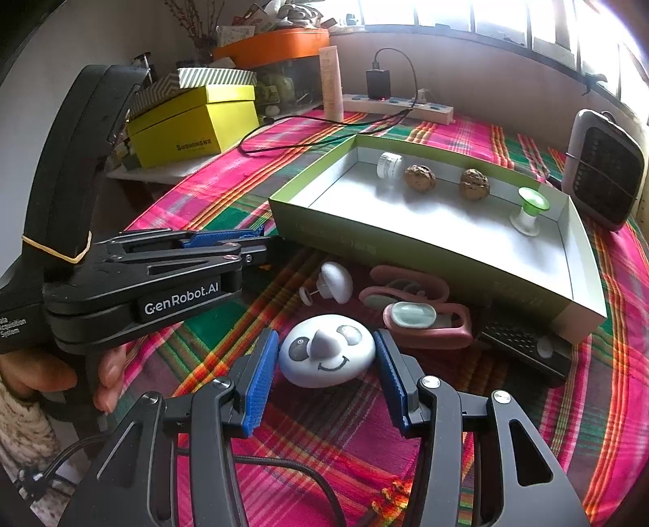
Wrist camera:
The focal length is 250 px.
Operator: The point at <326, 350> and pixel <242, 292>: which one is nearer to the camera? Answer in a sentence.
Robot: The closer one is the point at <326, 350>.
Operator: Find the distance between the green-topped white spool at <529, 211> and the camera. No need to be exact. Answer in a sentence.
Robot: The green-topped white spool at <529, 211> sits about 15 cm away.
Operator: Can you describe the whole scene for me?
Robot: A black gripper labelled GenrobotAI reaches over a table covered with a bright plaid cloth, with a hand visible at the lower left. Between its jaws is a white rounded object with a smiling face, and nearby are pink-framed items, a black remote-like device and an open green-sided box holding a few small knobs. Behind them are a yellow box, a power strip with a black plug, and a row of bright windows.
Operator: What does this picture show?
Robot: It shows a black two-jawed gripper over a colourful plaid tablecloth, facing a white smiley-faced object and an open shallow box with small knob-like items inside.
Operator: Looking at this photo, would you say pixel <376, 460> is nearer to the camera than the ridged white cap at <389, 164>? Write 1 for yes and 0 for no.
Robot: 1
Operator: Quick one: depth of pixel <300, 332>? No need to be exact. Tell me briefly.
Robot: 11 cm, roughly.
